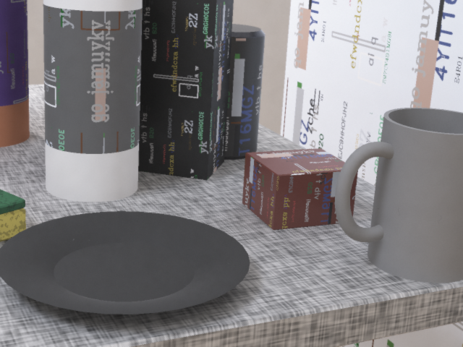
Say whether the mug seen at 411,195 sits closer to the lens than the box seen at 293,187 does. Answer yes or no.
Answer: Yes.
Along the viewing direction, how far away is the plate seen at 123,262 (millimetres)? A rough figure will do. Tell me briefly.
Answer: 525 mm, roughly.
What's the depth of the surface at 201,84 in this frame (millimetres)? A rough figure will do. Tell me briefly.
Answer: About 686 mm from the camera.
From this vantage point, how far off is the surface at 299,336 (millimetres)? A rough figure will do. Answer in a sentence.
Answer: It's 486 mm away.
